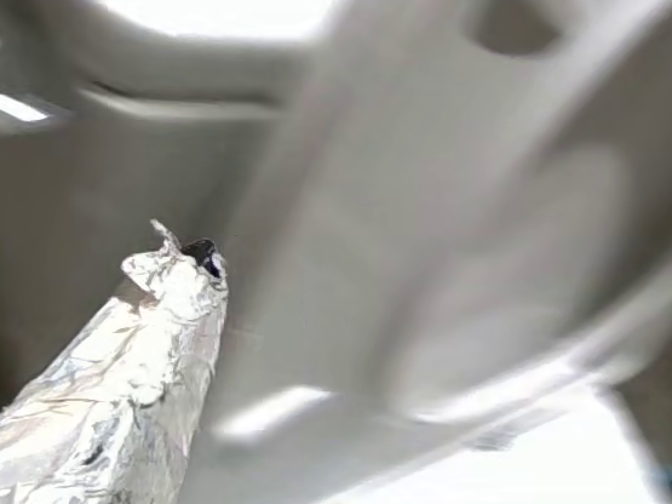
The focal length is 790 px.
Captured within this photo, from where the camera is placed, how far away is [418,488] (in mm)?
544

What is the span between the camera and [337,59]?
237mm

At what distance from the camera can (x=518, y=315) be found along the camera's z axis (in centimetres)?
48.5

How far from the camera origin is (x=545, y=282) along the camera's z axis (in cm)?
48.5

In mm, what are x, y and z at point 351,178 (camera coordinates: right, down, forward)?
(6, -24, 270)

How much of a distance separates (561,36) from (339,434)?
25.6cm

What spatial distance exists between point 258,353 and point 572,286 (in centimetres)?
25.2

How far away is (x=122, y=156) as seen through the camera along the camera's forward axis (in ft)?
0.885

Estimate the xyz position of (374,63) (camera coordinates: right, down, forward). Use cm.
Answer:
(1.3, -5.6, 24.1)

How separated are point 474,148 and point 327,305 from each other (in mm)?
88

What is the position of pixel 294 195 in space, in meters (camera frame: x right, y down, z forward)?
(-0.012, -0.018, 0.266)

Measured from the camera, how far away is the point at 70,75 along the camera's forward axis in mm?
259

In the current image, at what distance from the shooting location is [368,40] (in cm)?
23.4

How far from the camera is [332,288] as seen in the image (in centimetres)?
30.8

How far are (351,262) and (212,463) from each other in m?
0.129

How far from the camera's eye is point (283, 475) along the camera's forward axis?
427mm

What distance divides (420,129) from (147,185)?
0.093 metres

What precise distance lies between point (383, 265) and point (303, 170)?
0.210 ft
